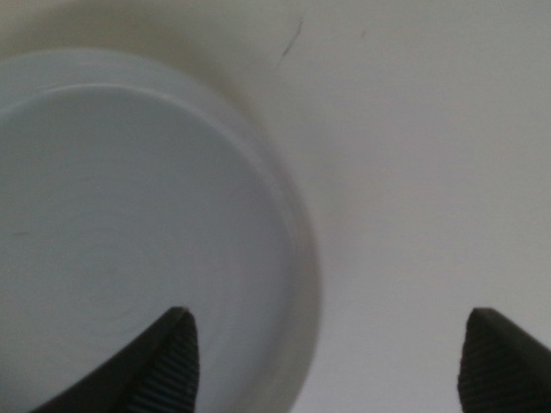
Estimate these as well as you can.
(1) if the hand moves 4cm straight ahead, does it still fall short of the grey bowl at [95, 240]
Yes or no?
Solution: Yes
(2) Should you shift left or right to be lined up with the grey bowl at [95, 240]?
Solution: Left
